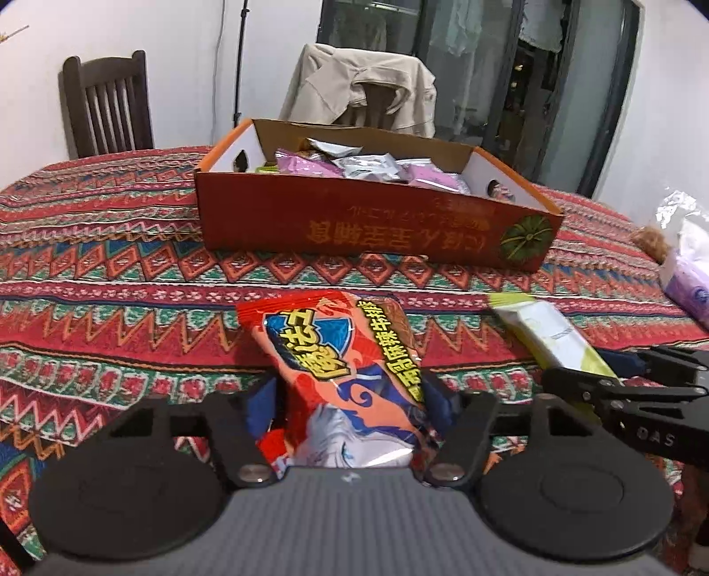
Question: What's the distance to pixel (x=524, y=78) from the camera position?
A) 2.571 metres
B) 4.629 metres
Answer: A)

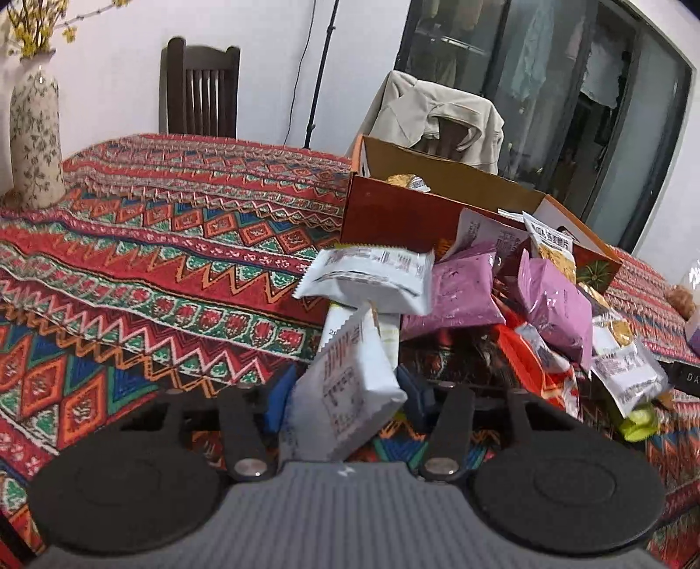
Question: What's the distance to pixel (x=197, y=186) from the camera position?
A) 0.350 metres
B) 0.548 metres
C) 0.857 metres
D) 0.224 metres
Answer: A)

